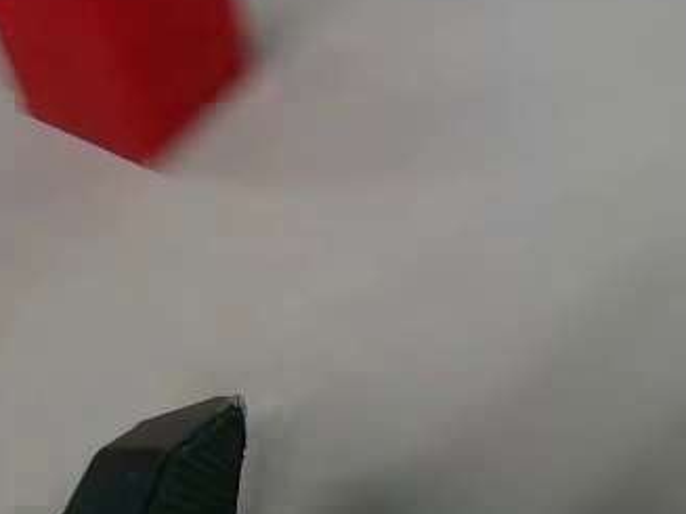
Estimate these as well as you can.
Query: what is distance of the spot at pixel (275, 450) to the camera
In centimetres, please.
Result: 11 cm.
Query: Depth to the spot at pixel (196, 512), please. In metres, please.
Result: 0.08 m.
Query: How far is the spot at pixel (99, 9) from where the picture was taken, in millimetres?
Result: 127 mm.
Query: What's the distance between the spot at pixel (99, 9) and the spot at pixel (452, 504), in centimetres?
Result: 9 cm.
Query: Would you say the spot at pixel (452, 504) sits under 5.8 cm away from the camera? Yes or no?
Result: No.
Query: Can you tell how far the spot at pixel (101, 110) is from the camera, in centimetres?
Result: 14 cm.
